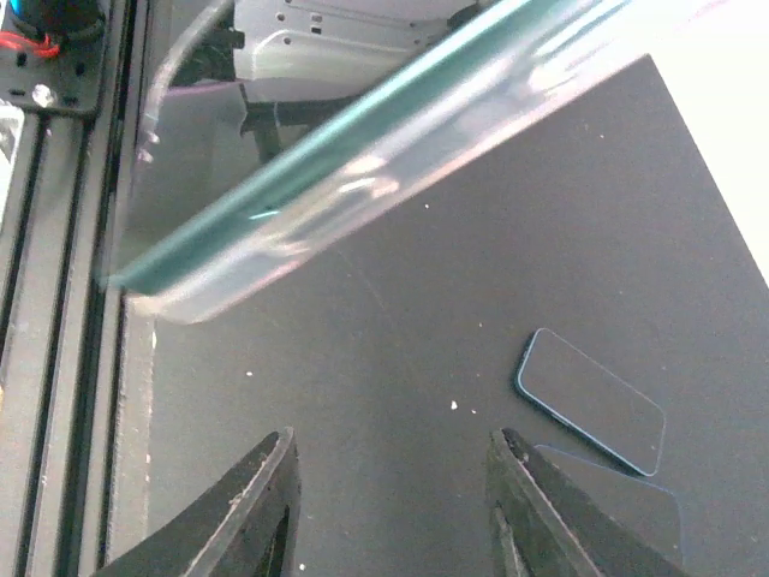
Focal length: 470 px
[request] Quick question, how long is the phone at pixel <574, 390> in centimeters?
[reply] Approximately 15.0 centimeters.
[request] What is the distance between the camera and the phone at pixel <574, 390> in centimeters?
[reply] Approximately 41.4 centimeters.
